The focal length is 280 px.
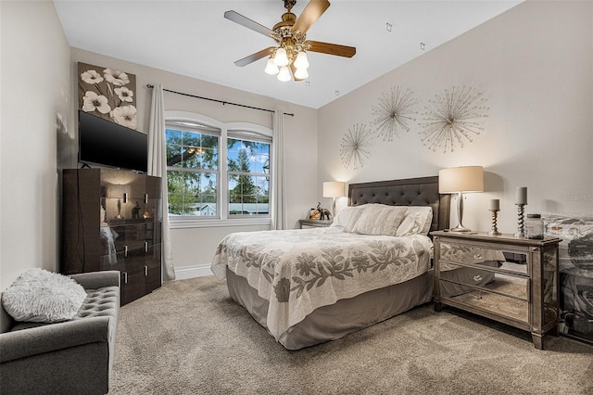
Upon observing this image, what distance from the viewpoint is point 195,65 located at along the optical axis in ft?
12.7

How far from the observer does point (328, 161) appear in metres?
5.27

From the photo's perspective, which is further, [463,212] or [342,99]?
[342,99]

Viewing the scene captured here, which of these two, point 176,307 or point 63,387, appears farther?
point 176,307

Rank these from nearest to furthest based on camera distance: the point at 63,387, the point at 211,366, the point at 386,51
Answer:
the point at 63,387
the point at 211,366
the point at 386,51

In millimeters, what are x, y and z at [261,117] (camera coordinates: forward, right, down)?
(4906, -608, -1403)

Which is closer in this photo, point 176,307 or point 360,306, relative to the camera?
point 360,306

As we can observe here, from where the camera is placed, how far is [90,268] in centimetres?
277

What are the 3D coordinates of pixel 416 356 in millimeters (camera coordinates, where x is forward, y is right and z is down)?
(1961, 839, 1112)

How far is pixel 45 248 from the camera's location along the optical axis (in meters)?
2.38

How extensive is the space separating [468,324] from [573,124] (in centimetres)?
192

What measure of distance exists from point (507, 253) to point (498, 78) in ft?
5.90

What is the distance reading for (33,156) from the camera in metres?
2.10

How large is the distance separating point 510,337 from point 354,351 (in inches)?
51.0

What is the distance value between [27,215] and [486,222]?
4032 millimetres

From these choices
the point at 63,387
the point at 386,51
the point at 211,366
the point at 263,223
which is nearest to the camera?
the point at 63,387

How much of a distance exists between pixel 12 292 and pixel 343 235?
268 centimetres

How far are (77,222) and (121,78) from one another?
2015 mm

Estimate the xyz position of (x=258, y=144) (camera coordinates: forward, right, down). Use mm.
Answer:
(5035, -674, -957)

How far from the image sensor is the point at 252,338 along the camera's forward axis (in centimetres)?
227

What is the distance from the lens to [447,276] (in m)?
2.73

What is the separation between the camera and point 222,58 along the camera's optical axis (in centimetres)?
369

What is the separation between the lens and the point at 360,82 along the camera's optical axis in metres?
4.39
